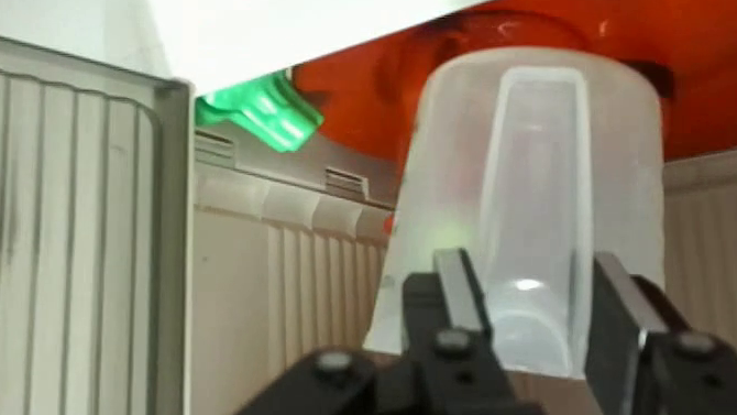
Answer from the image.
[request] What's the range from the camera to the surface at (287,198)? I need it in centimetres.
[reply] 40.2 cm
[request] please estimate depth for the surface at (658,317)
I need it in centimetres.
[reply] 13.7 cm
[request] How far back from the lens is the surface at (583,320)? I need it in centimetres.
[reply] 16.2 cm
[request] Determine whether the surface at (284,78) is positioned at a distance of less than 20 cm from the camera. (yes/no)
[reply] no
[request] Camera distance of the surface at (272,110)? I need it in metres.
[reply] 0.327 m
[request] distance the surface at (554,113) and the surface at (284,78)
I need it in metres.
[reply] 0.165 m
